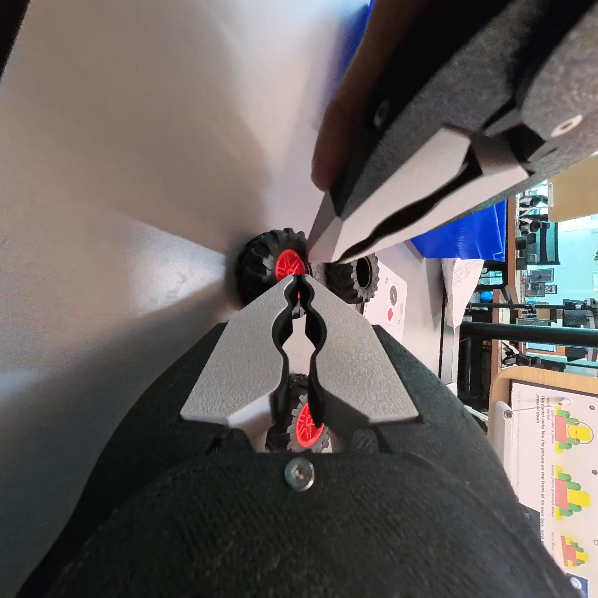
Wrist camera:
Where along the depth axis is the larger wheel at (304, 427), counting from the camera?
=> around 17 cm
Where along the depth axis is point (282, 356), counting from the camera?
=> around 8 cm
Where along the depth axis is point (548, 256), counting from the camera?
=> around 194 cm
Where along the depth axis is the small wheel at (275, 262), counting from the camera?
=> around 14 cm
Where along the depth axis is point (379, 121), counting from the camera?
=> around 6 cm
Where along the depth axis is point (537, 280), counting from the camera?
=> around 438 cm
